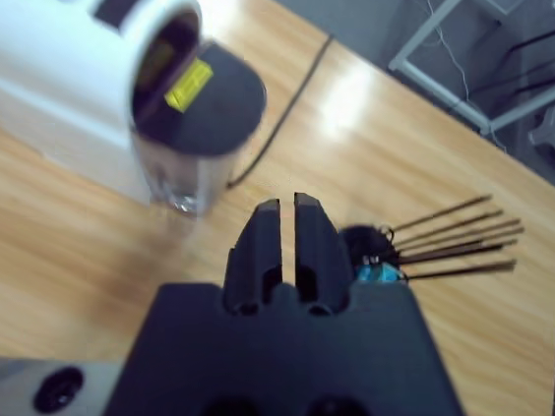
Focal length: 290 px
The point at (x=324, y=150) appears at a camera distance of 17.6 inches.
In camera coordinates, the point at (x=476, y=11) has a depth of 88.1 inches.
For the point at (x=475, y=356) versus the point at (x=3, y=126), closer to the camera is the point at (x=3, y=126).
